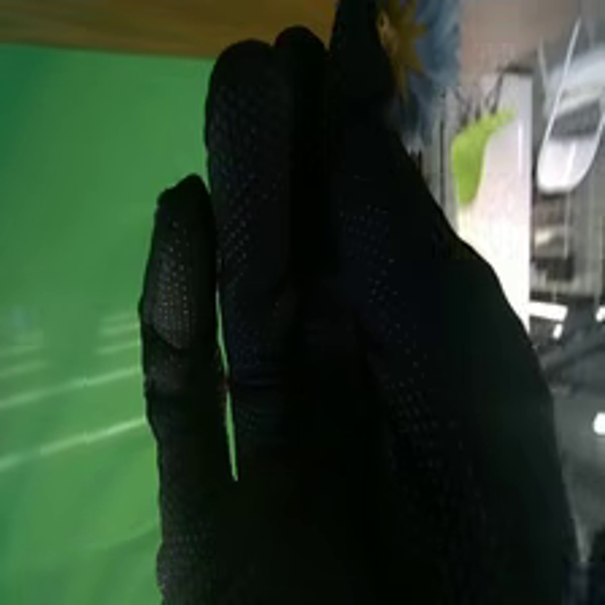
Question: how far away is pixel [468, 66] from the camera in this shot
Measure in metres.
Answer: 0.371 metres.

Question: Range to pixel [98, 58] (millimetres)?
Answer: 272 millimetres.

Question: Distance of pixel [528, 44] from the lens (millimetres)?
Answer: 346 millimetres.

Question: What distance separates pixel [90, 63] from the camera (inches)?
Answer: 10.7 inches.

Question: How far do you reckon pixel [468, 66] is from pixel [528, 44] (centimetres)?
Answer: 6.0 centimetres.

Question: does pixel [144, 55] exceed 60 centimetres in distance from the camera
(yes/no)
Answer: No.

